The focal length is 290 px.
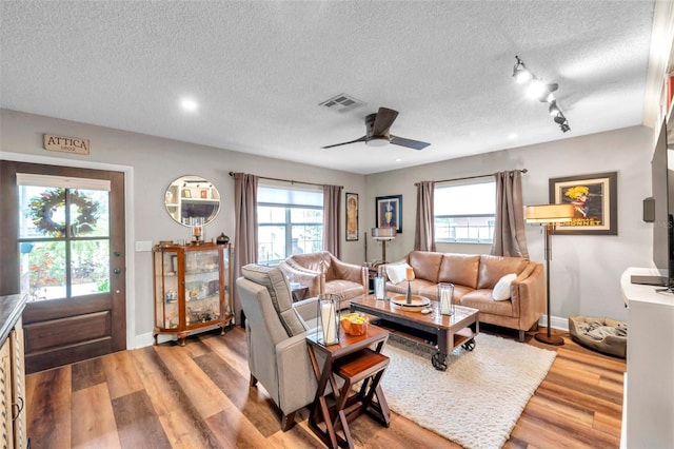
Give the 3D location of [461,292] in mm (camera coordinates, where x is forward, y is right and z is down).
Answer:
(3971, 1694, 922)

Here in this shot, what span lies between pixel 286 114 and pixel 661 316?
2956mm

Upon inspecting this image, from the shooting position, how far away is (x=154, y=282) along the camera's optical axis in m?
3.55

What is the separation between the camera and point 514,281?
3.47m

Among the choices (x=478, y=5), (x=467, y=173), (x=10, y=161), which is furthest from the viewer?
(x=467, y=173)

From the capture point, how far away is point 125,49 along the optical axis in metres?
1.83

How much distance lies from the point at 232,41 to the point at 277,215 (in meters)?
3.31

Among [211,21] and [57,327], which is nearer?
[211,21]

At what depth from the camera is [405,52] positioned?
189 centimetres

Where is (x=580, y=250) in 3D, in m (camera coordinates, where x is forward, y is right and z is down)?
(3.75, 3.13, 0.33)

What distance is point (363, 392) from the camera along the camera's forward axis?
85.7 inches

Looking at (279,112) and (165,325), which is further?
(165,325)

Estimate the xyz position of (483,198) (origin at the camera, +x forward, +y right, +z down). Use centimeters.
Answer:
(468, 235, -41)

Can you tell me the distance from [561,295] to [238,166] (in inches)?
190

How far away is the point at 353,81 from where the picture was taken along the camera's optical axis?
225 cm

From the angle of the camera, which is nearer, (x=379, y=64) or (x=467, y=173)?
(x=379, y=64)

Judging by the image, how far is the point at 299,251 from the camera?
5238 millimetres

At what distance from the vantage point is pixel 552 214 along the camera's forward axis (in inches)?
127

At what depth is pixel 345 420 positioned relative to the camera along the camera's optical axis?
1888mm

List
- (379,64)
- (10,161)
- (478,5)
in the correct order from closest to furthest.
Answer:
(478,5), (379,64), (10,161)

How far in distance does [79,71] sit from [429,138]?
3.46 meters

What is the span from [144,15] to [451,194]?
15.3 feet

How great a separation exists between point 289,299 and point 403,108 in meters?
2.03
